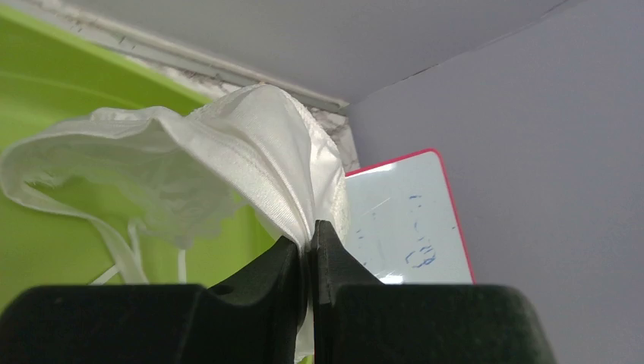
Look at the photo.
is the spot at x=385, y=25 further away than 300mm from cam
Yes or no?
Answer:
yes
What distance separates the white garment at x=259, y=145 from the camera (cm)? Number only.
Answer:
13
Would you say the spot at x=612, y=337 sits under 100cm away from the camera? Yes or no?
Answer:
yes
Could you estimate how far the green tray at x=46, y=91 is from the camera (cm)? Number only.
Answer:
25
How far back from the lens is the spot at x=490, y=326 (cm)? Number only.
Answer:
3
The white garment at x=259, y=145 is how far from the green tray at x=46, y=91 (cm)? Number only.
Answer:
23
